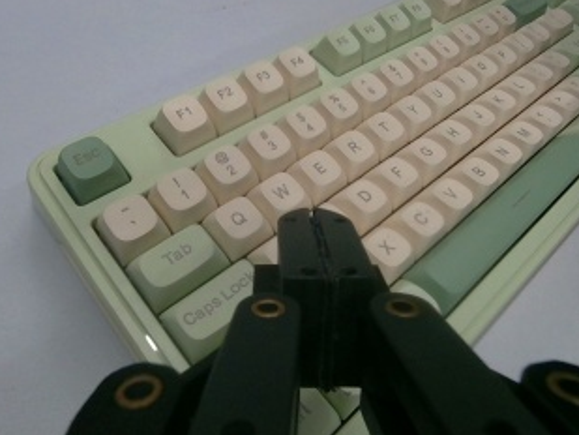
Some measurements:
Is the point at (169, 323) nearer to the point the photo was taken from than the point at (578, 321)? (yes/no)
Answer:
Yes
Estimate the camera's range to the point at (336, 368). (in centimeters)
Answer:
7.9 centimetres
Which object, the point at (557, 222) or the point at (351, 381), has more distance to the camera?
Answer:
The point at (557, 222)
Give me the depth of the point at (566, 167). (in centimeters)
Answer:
17.5 centimetres
What's the range from the camera to the point at (570, 353) (centimeters)?
Answer:
15.7 centimetres
How far is the point at (566, 167) located from the point at (570, 353) (centimeters)?
Answer:
7.5 centimetres
In the actual world, the point at (169, 323) is how far from the point at (351, 381) (centimeters)?
Answer:
5.9 centimetres
